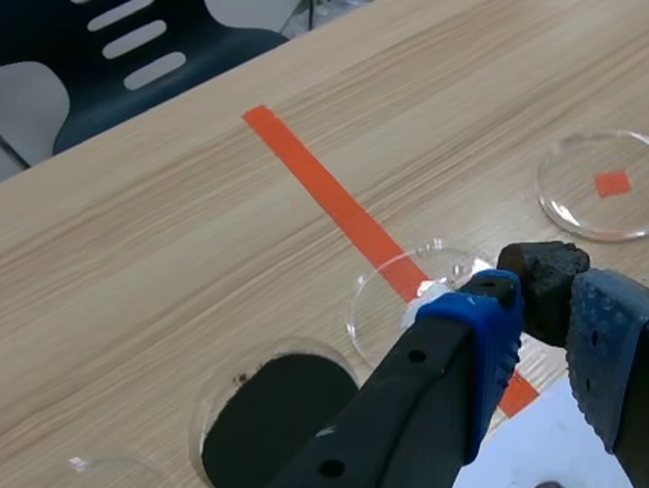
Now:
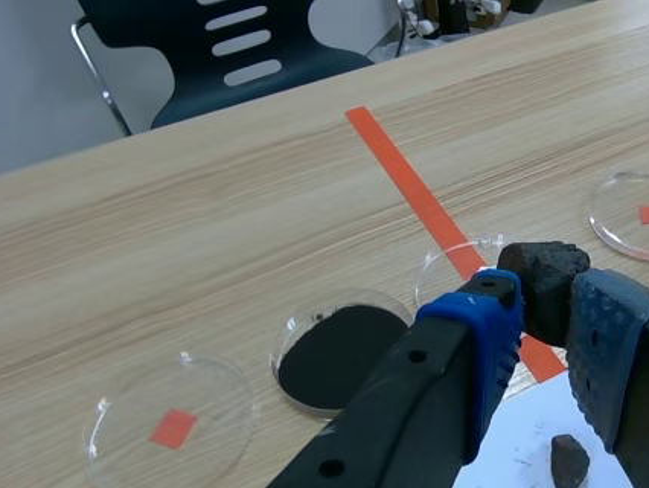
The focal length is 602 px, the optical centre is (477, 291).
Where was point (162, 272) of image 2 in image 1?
[50, 352]
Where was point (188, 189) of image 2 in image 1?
[70, 242]
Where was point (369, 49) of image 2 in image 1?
[284, 21]
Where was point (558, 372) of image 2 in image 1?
[529, 402]
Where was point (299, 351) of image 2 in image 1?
[223, 425]
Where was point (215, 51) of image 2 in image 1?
[106, 53]
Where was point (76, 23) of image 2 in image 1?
out of view
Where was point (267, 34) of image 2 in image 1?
[161, 24]
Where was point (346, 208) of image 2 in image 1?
[258, 234]
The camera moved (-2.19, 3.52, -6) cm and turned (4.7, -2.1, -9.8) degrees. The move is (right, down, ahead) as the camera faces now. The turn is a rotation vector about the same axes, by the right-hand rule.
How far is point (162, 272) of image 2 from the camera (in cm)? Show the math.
In image 1: (50, 352)
Lens distortion: too large to triangulate
Depth by eye ≈ 40.9 cm
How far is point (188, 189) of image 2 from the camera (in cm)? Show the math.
In image 1: (70, 242)
Lens distortion: too large to triangulate
Depth by eye ≈ 46.4 cm
